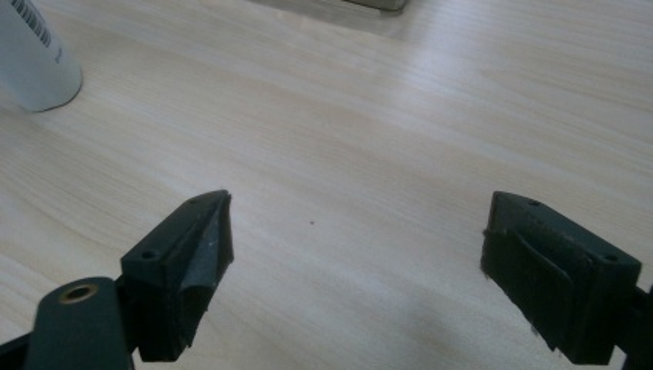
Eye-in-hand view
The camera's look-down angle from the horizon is 57 deg.
